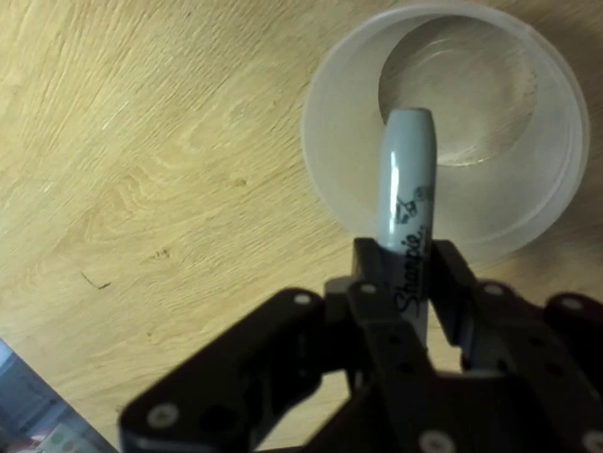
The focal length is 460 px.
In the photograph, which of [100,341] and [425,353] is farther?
[100,341]

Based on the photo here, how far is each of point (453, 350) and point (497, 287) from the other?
228 millimetres

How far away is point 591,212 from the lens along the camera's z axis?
0.25 m

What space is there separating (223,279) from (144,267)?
0.09 metres

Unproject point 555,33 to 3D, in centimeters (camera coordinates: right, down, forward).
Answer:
(12.0, -9.1, 21.6)

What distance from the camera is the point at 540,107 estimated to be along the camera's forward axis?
0.749ft

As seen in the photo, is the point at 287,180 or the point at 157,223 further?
the point at 157,223

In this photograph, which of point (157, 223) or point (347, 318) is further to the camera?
point (157, 223)

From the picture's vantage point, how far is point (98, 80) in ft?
1.11

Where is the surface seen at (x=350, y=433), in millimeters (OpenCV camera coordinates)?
(9, 36, 80)

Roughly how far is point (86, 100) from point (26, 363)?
1.580 feet

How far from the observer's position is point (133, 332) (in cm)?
50.6

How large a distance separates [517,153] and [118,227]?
334mm

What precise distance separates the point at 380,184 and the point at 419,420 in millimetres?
100

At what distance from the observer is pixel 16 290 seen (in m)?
0.56

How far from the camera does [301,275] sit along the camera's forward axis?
36.2cm

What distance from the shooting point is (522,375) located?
87 millimetres

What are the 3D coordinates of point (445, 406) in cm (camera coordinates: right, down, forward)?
(2.4, 2.9, 7.5)

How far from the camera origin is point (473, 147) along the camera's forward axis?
254mm

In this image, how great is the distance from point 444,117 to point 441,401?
0.676 ft

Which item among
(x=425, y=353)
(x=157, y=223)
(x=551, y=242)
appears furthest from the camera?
(x=157, y=223)

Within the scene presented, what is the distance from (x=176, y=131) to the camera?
13.17 inches

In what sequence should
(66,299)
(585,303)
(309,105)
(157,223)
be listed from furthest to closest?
(66,299) > (157,223) > (309,105) > (585,303)
